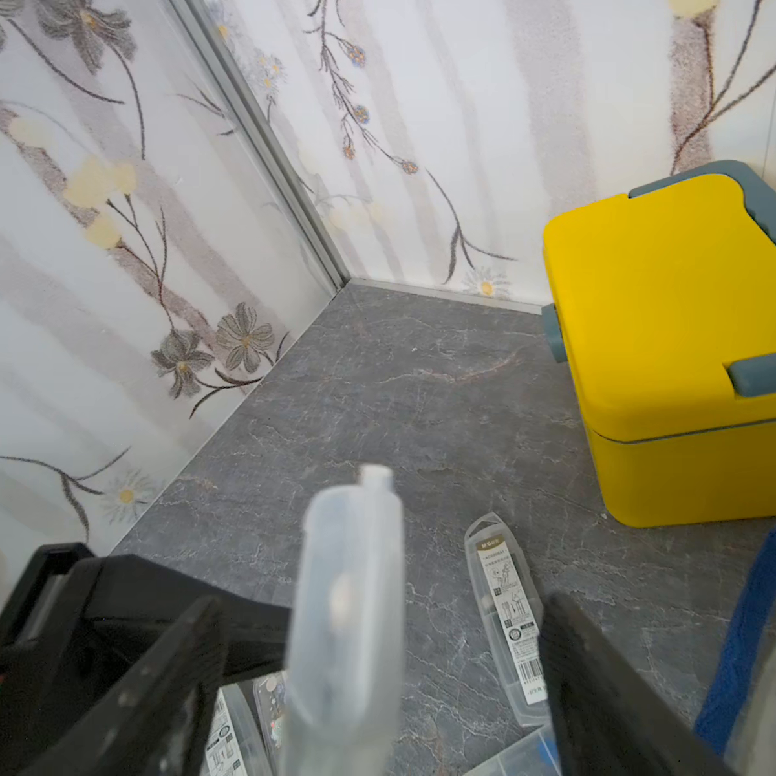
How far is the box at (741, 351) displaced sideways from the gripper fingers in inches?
right by 8 inches
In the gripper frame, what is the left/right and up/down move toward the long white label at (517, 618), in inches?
right by 4 inches, down by 8 inches
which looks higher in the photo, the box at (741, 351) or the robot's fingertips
the box at (741, 351)
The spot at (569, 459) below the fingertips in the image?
no
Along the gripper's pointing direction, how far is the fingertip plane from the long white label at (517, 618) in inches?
about 6 inches
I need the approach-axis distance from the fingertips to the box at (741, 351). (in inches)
about 7 inches
